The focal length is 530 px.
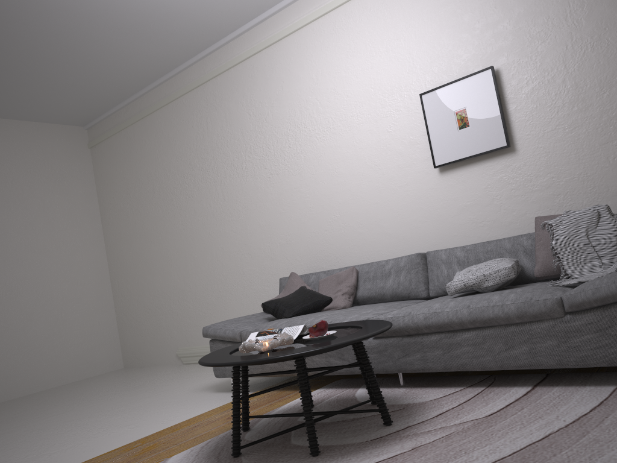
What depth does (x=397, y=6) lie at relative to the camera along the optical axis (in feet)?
13.7

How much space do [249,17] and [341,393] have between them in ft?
11.8

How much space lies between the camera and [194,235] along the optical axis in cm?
586

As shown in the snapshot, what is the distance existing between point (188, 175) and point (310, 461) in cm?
431

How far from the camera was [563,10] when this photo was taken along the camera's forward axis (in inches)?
135

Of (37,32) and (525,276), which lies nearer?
(525,276)

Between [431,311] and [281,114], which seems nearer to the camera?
[431,311]

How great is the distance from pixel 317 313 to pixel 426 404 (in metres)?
1.38

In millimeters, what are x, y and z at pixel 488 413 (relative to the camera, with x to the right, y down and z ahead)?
(686, 783, 2307)

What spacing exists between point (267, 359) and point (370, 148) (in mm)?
2617

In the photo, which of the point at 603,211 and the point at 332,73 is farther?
the point at 332,73

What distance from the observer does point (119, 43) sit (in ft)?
16.5

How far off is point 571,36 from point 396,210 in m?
1.71

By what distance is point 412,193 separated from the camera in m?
4.18

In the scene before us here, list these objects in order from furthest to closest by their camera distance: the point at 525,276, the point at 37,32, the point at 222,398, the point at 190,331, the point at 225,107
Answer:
1. the point at 190,331
2. the point at 225,107
3. the point at 37,32
4. the point at 222,398
5. the point at 525,276

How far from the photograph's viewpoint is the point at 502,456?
182 cm

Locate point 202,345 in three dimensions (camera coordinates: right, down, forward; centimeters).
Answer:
(-140, 124, 588)

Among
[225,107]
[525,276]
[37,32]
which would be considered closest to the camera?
[525,276]

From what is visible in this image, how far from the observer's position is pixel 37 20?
4.41 meters

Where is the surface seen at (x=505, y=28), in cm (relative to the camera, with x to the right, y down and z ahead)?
(121, -140, 366)

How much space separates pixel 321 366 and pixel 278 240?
6.43 ft

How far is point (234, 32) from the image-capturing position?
17.1 ft

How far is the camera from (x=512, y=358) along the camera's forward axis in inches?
102
